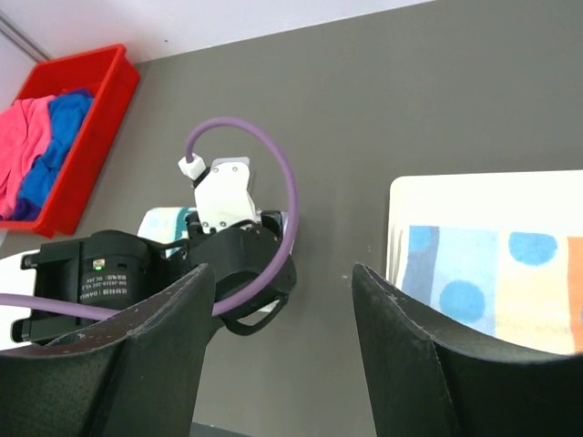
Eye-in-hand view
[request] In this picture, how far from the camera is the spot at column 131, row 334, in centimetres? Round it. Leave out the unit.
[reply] 8
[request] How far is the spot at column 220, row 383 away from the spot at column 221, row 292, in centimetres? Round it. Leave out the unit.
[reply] 27
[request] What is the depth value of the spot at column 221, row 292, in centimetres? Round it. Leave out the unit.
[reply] 25
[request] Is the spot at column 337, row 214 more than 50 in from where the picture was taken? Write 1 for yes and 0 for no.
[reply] 0
